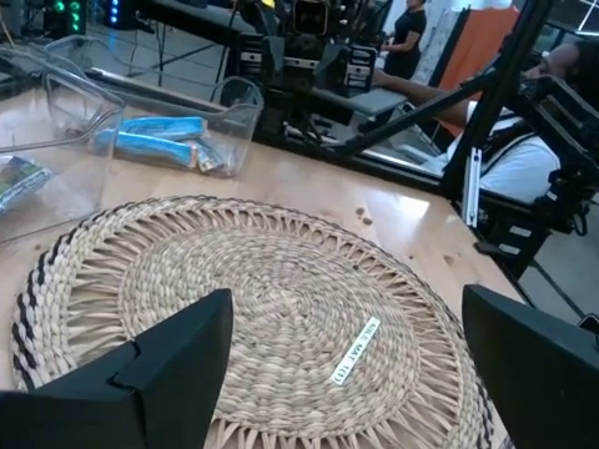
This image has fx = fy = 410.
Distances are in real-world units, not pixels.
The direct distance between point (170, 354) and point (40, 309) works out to 24.6 cm.
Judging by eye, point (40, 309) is 26.4 cm from the camera.
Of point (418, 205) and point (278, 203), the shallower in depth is point (278, 203).
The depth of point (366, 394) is 28.1 cm.
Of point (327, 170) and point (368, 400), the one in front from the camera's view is point (368, 400).
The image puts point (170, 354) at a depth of 7.0 cm.
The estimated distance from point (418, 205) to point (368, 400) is 47.3 cm.
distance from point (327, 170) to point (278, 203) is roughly 21.0 cm
